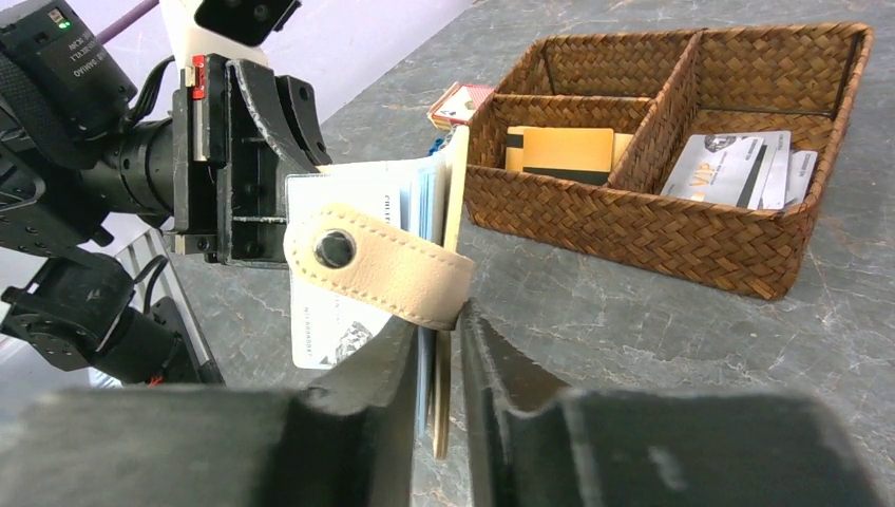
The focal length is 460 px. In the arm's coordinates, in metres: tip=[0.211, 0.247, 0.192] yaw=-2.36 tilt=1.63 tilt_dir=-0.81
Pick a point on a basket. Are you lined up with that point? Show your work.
Basket: at (800, 58)
Where the gripper would land if lowered straight down: (552, 475)
Gap right in the picture ~ 0.242 m
Gap up in the picture ~ 0.253 m
Picture right, in the arm's axes = (cos(yaw), sin(yaw)) = (cos(-2.36), sin(-2.36)) = (-0.710, -0.704)
Picture up, in the arm's axes = (-sin(yaw), cos(yaw)) = (0.704, -0.710)
Move = gap right * picture right + gap up * picture up = 0.242 * (-0.710, -0.704) + 0.253 * (0.704, -0.710) = (0.006, -0.350) m
New position = tip + move = (0.211, 0.247) + (0.006, -0.350) = (0.217, -0.103) m
Length of the move = sqrt(0.006**2 + (-0.350)**2) = 0.350 m
Lined up (within 0.02 m)? 0.350 >= 0.02, so no
